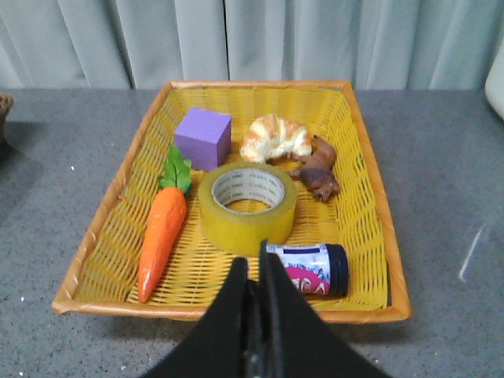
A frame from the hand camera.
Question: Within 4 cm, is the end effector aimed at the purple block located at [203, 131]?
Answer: No.

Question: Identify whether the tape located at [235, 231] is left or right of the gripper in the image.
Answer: left

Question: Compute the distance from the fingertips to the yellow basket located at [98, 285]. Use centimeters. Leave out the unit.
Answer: 28.7

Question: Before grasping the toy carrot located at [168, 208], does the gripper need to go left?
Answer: Yes.

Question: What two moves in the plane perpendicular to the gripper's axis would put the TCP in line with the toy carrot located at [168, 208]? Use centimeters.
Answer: left: 9.6 and down: 11.2

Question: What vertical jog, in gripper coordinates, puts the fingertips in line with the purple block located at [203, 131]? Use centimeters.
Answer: down: 4.7

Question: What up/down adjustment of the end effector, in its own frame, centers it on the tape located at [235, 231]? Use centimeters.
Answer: down: 11.9

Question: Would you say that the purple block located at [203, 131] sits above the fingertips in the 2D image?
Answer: Yes.

